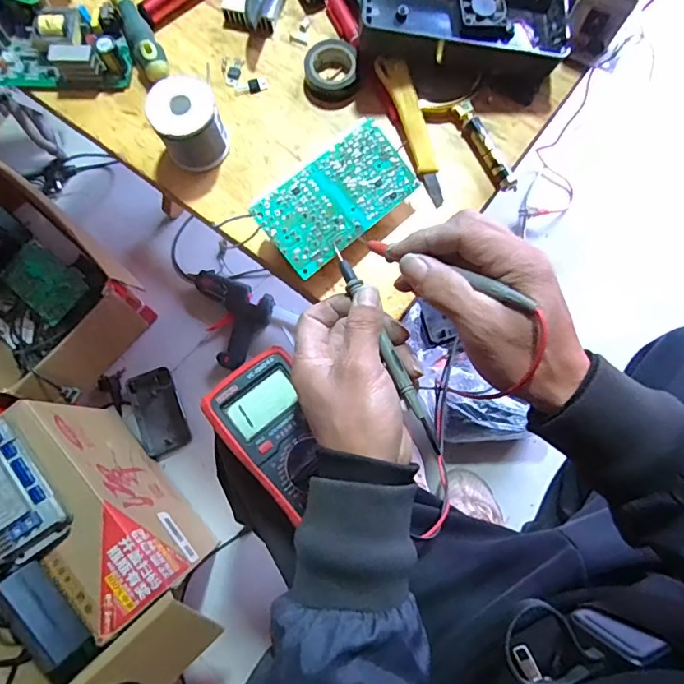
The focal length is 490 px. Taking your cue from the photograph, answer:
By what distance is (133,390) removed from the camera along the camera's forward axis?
35.95 inches

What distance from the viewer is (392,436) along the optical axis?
0.30 metres

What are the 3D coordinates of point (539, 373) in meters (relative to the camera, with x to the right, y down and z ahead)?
(0.118, 0.019, 0.291)

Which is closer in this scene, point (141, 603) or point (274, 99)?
point (274, 99)

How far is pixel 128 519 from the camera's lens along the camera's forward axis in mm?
641

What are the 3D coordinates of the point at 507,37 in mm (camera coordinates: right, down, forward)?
(141, -259, 413)

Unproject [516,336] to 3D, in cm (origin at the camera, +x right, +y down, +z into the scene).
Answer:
(10.1, -0.3, 28.1)

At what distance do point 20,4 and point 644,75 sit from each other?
1.36 meters

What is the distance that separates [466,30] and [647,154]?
116.6cm

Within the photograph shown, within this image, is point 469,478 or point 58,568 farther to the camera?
point 469,478

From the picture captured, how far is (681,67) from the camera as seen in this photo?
3.833ft

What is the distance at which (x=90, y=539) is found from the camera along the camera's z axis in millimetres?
620

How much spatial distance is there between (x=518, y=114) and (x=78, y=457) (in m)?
0.65

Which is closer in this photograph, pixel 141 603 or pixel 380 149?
pixel 380 149

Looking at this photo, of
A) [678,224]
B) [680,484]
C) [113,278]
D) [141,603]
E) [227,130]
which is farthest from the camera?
[678,224]

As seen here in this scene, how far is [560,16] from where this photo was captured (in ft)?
1.33

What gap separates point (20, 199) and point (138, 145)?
0.68m

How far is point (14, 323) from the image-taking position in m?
0.91

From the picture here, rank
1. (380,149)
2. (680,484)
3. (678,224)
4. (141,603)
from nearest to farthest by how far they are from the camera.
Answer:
(680,484)
(380,149)
(141,603)
(678,224)

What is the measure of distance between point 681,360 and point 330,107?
515 mm

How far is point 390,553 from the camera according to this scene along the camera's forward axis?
290 mm

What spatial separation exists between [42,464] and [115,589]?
0.18 m

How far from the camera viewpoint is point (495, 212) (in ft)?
3.27
